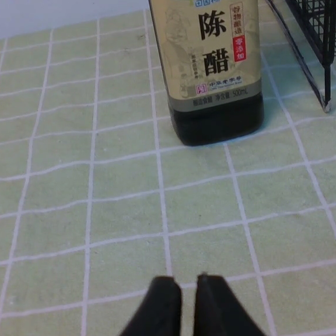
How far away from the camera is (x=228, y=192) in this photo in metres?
0.351

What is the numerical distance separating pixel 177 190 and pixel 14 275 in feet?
0.392

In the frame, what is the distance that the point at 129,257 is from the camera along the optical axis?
1.062 ft

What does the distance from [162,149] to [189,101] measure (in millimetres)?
48

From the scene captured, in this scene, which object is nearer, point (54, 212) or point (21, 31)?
point (54, 212)

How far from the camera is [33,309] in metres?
0.306

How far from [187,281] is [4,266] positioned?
0.393 feet

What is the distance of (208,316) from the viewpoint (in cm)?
9.5

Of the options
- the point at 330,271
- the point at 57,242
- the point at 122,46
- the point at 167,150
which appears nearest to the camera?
the point at 330,271

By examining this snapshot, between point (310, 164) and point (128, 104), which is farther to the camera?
point (128, 104)

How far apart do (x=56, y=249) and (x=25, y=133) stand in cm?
13.9

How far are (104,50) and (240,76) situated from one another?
0.211 meters

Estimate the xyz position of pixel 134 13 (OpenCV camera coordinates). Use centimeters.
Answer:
(-3.6, -16.7, 57.8)

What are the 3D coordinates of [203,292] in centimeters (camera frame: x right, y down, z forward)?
(0.7, 2.5, 10.5)

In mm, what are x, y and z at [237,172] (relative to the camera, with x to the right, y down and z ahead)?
(48, 3, 364)

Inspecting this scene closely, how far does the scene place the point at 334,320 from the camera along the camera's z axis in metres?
0.269

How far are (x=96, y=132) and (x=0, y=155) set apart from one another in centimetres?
7.9

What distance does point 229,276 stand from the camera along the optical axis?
0.981 ft

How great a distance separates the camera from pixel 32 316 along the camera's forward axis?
0.302 meters

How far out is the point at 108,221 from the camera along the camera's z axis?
13.78 inches

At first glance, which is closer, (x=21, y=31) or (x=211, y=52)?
(x=211, y=52)

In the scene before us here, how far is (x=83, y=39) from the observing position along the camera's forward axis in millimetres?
554

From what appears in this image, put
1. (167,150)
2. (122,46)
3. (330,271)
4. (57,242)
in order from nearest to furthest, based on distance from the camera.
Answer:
1. (330,271)
2. (57,242)
3. (167,150)
4. (122,46)
